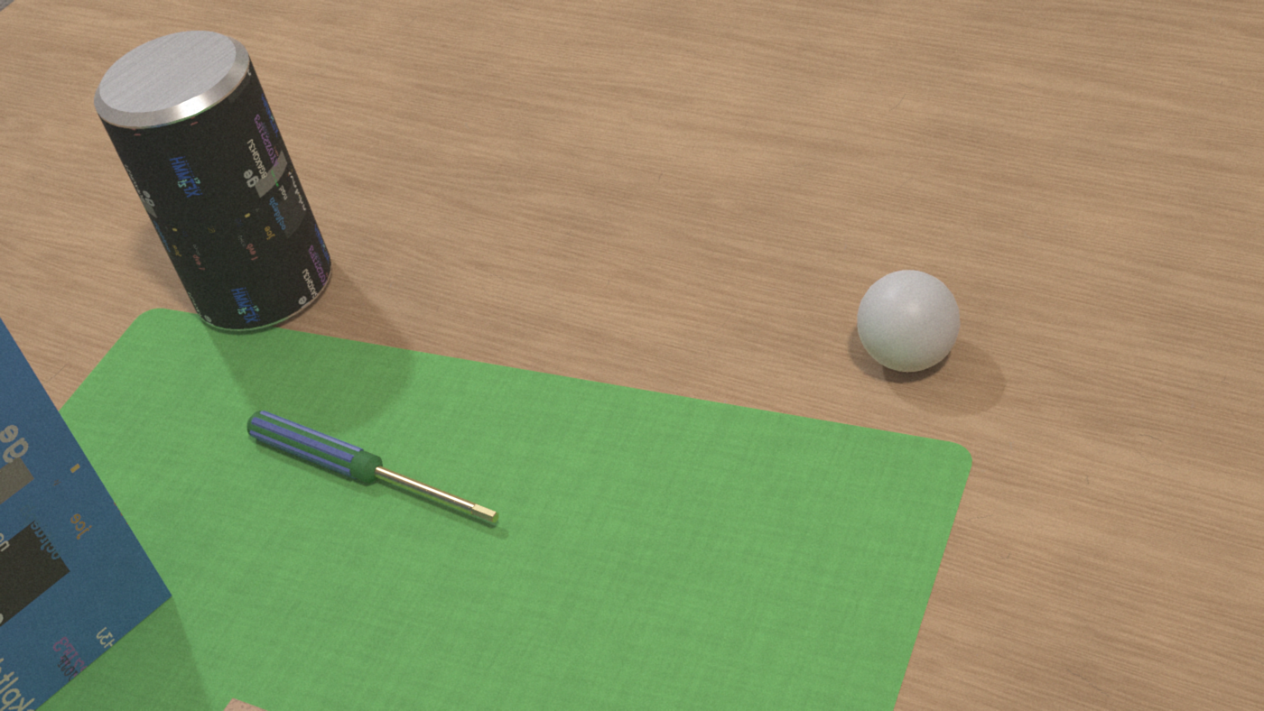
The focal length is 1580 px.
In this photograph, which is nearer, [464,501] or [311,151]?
[464,501]

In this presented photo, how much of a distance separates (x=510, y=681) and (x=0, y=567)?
180mm

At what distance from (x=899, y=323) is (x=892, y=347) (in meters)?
0.010

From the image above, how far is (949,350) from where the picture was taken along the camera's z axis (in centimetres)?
61.1

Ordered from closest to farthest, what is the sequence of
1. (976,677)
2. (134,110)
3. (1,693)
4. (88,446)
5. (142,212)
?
1. (976,677)
2. (1,693)
3. (134,110)
4. (88,446)
5. (142,212)

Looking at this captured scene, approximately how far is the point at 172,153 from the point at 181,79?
31 millimetres

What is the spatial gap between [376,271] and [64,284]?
0.161 meters

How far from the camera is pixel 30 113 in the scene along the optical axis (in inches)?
34.79

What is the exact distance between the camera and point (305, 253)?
702 millimetres

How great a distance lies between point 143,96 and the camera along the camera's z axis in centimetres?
63.9

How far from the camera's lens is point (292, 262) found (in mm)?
696

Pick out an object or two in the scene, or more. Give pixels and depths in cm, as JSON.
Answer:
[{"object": "ball", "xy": [908, 320], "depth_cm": 59.7}]

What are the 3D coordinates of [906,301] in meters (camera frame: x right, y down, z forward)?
(0.104, -0.020, 0.599)

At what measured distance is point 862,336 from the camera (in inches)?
24.13

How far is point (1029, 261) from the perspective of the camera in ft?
2.160

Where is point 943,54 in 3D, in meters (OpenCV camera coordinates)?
(0.153, -0.148, 0.773)

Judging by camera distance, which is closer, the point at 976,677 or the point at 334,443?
the point at 976,677

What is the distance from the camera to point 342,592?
1.949 ft
